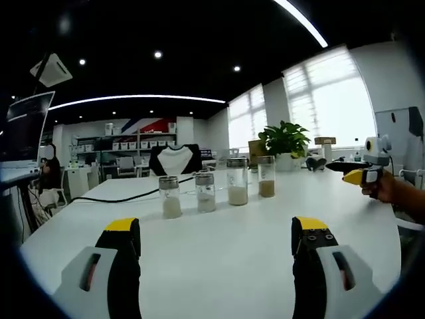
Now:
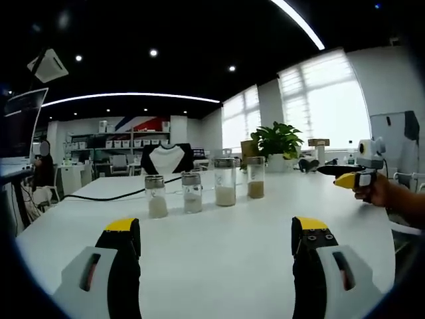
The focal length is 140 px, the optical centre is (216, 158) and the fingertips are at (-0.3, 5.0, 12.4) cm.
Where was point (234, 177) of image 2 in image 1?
[246, 176]
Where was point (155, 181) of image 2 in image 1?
[170, 182]
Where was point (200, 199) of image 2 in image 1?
[214, 199]
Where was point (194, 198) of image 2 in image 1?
[208, 198]
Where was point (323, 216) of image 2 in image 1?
[331, 213]
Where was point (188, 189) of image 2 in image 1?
[201, 189]
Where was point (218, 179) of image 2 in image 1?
[230, 178]
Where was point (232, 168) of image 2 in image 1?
[244, 168]
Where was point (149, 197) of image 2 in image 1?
[163, 198]
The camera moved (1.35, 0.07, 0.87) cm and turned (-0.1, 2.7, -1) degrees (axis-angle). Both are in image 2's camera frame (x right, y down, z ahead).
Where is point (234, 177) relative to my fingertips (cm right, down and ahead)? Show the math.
Same point in image 1: (246, 176)
Lens distortion: small
Without the rotation = (246, 176) rotated by (0.1, -2.7, 1) degrees = (239, 176)
Shift in x = 239 - 234 = 5 px, too small to triangulate
Depth ≈ 35.4 cm
Right of the camera = (x - centre x) · depth / focal length = (234 - 216) · 35.4 / 140 = 4.6 cm
Down from the camera = (y - centre y) · depth / focal length = (177 - 158) · 35.4 / 140 = 4.8 cm
Offset = (right, down, depth) - fingertips = (4.6, 4.8, 35.4) - (-0.3, 5.0, 12.4) = (4.9, -0.2, 23.0) cm
If I closed now, would that point be between the fingertips? no
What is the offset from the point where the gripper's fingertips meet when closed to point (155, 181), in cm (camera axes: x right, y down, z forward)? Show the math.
Same point in image 1: (170, 182)
Lens distortion: small
Without the rotation = (170, 182) rotated by (0.1, -2.7, 1) degrees = (162, 181)
Shift in x = 162 - 155 = 7 px, too small to triangulate
Depth ≈ 26.3 cm
Right of the camera ≈ -12.5 cm
Down from the camera ≈ 4.7 cm
Offset = (right, down, depth) - fingertips = (-12.5, 4.7, 26.3) - (-0.3, 5.0, 12.4) = (-12.2, -0.3, 13.9) cm
If I closed now, would that point be between the fingertips? no
